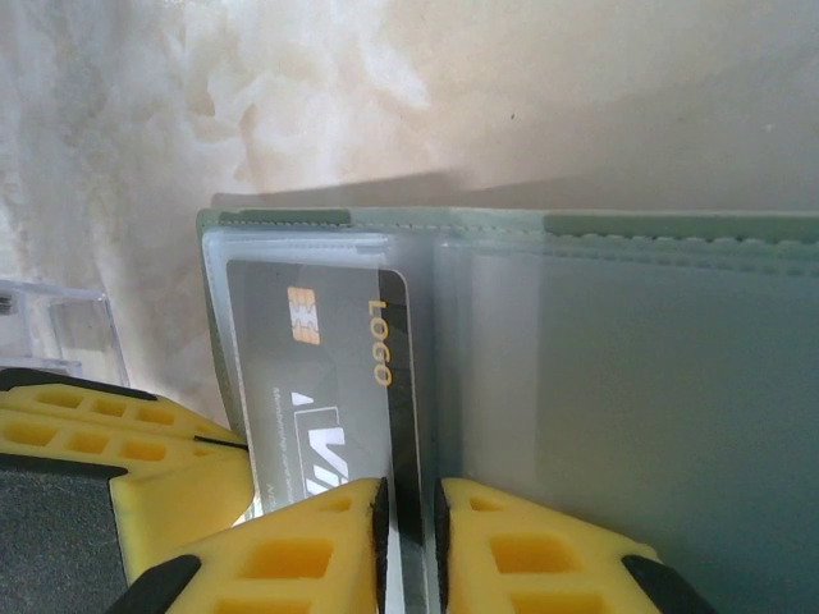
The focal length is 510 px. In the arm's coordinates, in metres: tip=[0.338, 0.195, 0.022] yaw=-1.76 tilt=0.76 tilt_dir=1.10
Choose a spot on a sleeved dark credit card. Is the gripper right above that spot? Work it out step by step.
Sleeved dark credit card: at (320, 384)
Going straight down, the gripper lands at: (413, 502)
Error right in the picture ≈ -0.023 m
Error up in the picture ≈ 0.018 m
Picture right, in the arm's axes = (cos(yaw), sin(yaw)) = (cos(-1.76), sin(-1.76)) = (-0.188, -0.982)
Picture up, in the arm's axes = (-sin(yaw), cos(yaw)) = (0.982, -0.188)
Move = error right · picture right + error up · picture up = -0.023 · (-0.188, -0.982) + 0.018 · (0.982, -0.188) = (0.022, 0.019) m
New position = tip + move = (0.338, 0.195) + (0.022, 0.019) = (0.360, 0.214) m
Length of the move = √(0.022² + 0.019²) = 0.029 m
Lined up (within 0.02 m)? 0.029 ≥ 0.02, so no
